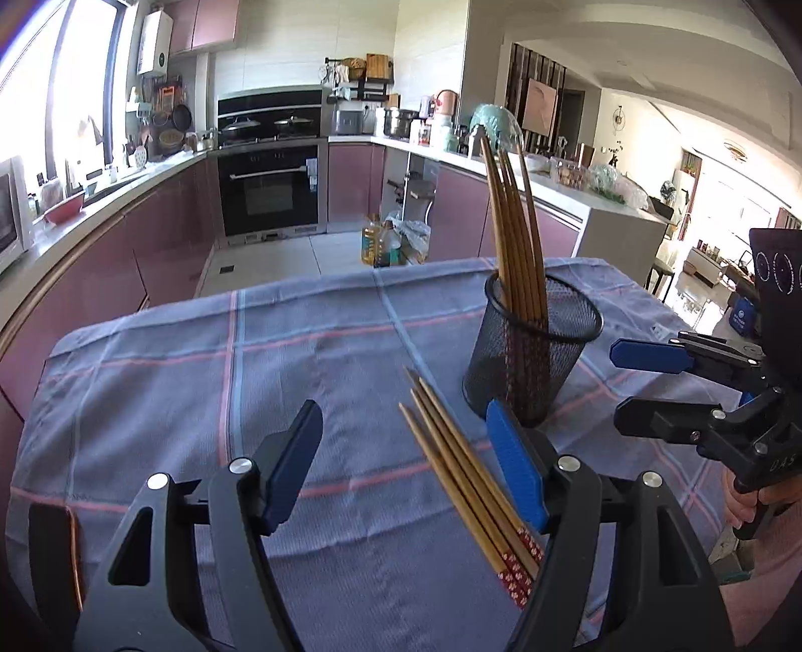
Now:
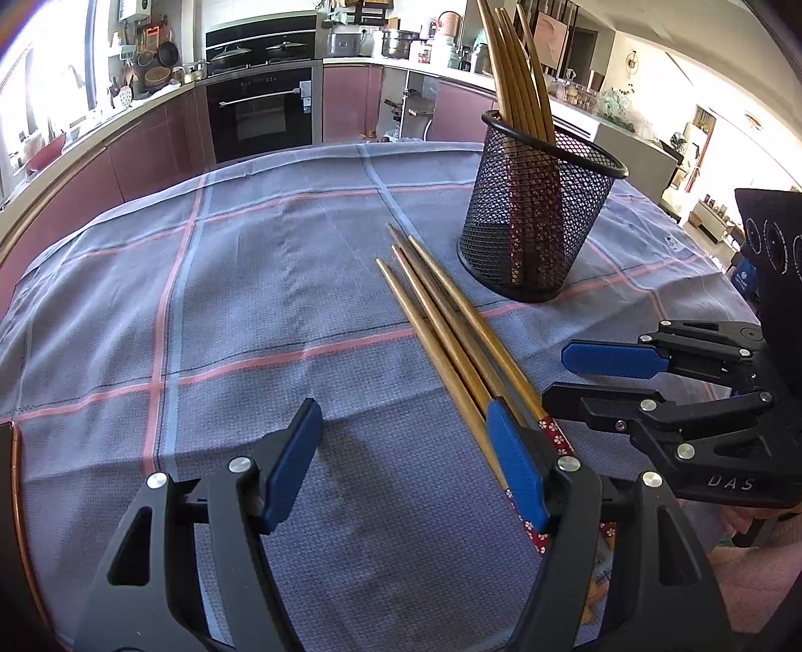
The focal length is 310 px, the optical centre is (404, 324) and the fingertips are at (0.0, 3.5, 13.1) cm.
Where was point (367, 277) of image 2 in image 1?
[392, 420]
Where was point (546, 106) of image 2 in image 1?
[539, 258]
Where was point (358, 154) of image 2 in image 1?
[374, 282]
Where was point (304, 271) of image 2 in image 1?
[340, 413]
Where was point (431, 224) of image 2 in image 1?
[441, 362]
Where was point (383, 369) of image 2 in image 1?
[410, 495]
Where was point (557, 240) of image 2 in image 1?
[544, 381]
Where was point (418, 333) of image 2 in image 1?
[434, 467]
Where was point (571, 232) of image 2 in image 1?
[556, 373]
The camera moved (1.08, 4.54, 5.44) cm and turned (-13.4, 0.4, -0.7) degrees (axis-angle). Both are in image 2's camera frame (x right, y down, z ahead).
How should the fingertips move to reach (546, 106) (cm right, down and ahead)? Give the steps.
Match in image 1: (539, 258)
Lens distortion: too large to triangulate
Estimated depth ≈ 15.1 cm
Right of the camera ≈ 9.5 cm
Down from the camera ≈ -14.5 cm
Offset = (right, down, depth) − fingertips = (9.5, -14.5, 15.1) − (0.0, 3.5, 13.1) = (9.5, -18.0, 2.0) cm
Between the fingers? no
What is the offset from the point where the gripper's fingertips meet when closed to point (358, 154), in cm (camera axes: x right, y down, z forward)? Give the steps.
Match in image 1: (374, 282)
Lens distortion: too large to triangulate
Estimated depth ≈ 28.7 cm
Right of the camera ≈ -4.8 cm
Down from the camera ≈ -17.9 cm
Offset = (right, down, depth) − fingertips = (-4.8, -17.9, 28.7) − (0.0, 3.5, 13.1) = (-4.8, -21.4, 15.6) cm
Between the fingers? no
